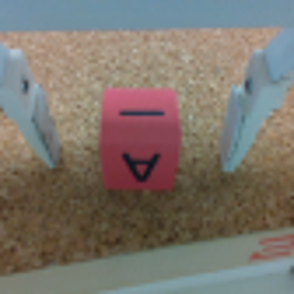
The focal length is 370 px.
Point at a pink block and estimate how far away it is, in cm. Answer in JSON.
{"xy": [141, 134], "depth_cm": 15.1}
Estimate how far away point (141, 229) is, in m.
0.17
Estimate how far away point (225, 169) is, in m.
0.18
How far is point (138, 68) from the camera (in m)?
0.24
